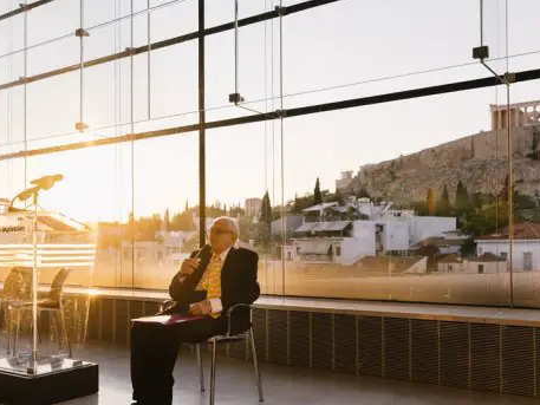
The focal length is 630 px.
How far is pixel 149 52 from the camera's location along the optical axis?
746cm

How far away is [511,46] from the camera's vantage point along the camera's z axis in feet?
16.5

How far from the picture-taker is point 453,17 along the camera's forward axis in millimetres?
5371

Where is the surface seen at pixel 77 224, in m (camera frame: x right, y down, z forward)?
(-1.42, 0.16, 4.64)

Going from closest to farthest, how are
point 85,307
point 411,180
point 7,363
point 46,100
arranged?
point 7,363 < point 411,180 < point 85,307 < point 46,100

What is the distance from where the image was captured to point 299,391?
15.1ft

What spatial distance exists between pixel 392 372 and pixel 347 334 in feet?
1.51

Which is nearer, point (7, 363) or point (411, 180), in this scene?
point (7, 363)

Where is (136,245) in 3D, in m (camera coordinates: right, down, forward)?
(-1.60, 0.51, 7.52)

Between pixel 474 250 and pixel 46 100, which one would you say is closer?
pixel 474 250

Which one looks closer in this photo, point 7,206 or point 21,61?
point 7,206

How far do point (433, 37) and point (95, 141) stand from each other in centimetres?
447

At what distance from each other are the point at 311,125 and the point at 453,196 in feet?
5.18

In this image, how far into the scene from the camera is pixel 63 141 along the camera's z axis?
8.35 m

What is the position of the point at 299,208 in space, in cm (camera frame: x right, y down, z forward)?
(29, 6, 619)

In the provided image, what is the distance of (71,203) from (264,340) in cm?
376

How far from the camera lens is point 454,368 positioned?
15.2ft

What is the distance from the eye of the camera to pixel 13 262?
339 inches

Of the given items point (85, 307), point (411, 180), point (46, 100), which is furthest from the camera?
point (46, 100)

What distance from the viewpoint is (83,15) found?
8.09 m

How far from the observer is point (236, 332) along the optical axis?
421 cm

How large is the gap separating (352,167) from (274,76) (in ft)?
4.28

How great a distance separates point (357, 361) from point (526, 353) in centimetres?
131
